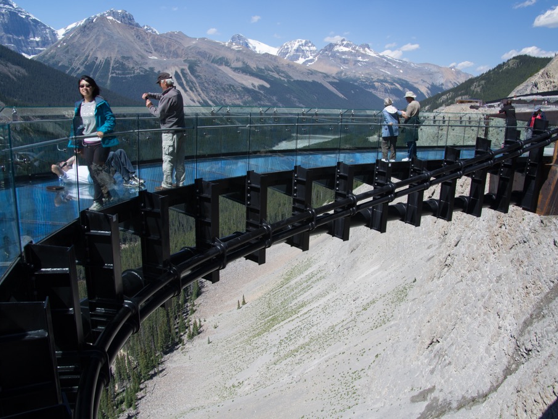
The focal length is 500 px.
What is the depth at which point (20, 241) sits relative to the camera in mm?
6044

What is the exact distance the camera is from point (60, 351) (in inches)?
238

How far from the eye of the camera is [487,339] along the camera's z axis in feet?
93.9

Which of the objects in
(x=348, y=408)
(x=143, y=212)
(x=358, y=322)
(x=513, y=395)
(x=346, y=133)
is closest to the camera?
(x=143, y=212)

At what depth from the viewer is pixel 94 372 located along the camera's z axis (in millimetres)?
6042

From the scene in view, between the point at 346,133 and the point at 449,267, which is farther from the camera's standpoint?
the point at 449,267

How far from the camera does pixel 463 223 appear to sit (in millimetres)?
36562

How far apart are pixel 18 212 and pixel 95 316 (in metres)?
1.97

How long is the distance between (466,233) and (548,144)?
68.8 ft

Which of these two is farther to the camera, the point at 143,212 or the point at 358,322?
the point at 358,322

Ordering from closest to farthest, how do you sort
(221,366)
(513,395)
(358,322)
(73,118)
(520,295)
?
(73,118)
(513,395)
(520,295)
(358,322)
(221,366)

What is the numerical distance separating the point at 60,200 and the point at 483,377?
25923mm

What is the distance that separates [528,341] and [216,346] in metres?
40.9

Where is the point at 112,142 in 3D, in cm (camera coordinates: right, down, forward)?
(-265, -107, 802)

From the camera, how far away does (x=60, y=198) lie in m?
7.19

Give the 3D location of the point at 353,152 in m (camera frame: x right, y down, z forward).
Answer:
(2.18, -1.64, 14.45)

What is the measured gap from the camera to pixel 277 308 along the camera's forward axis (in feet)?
195

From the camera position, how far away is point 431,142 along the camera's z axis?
687 inches

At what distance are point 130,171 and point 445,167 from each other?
911 cm

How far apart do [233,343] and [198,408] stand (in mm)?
11456

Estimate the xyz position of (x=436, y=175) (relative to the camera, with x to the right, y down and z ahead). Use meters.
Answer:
(4.50, -0.98, 14.12)

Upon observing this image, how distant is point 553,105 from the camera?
4319cm
